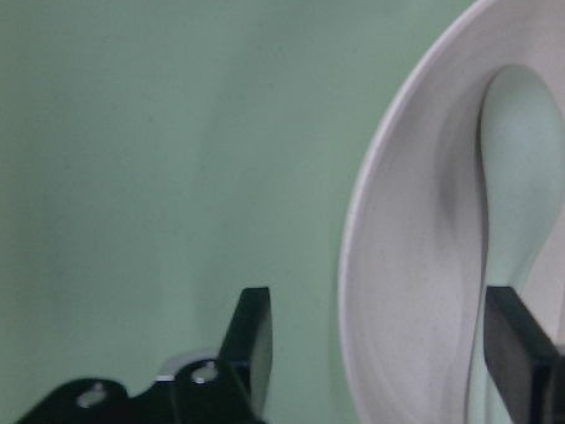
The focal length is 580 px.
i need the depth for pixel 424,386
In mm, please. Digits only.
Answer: 203
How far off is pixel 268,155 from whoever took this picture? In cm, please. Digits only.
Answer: 17.0
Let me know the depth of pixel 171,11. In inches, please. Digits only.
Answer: 6.0
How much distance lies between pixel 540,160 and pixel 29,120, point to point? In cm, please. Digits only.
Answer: 15.8
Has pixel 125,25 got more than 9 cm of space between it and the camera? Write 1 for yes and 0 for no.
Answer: 1
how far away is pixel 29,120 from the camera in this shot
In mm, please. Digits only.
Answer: 147
